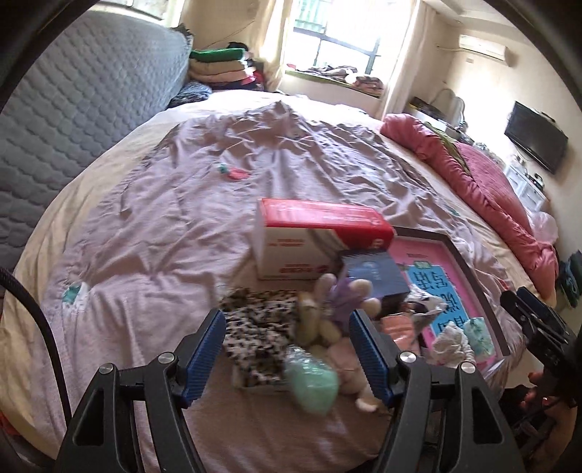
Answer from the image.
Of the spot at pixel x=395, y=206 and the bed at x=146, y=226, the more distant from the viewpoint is the spot at pixel x=395, y=206.
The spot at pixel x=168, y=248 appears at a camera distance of 275 mm.
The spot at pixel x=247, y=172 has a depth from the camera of 464 mm.
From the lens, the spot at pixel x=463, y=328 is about 267 mm away.
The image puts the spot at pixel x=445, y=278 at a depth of 348 mm.
